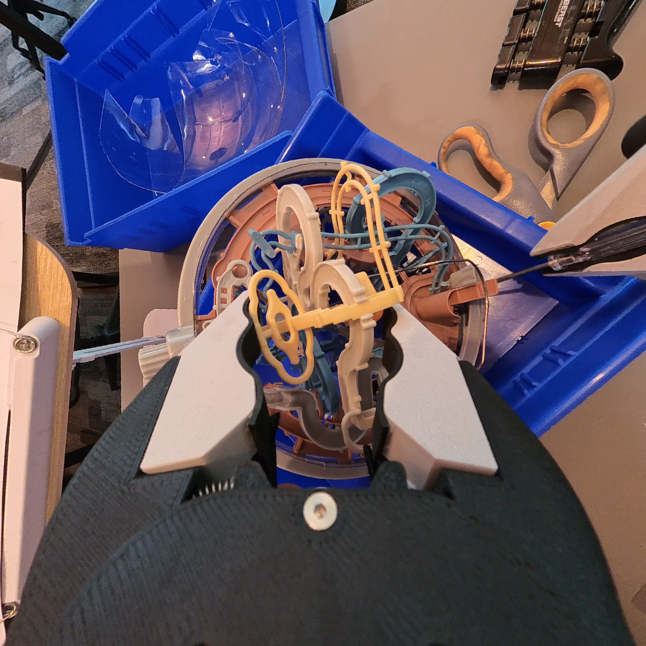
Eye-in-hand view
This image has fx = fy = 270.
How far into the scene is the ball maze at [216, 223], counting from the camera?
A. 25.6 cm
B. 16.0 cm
B
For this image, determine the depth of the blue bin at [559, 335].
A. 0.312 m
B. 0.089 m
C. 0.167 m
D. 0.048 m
C
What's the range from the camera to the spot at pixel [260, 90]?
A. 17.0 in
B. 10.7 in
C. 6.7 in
B
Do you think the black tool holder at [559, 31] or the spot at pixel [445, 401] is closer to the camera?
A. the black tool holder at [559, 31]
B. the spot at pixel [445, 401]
B
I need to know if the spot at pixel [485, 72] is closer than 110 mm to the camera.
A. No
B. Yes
A
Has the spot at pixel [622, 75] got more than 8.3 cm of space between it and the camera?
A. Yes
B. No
A
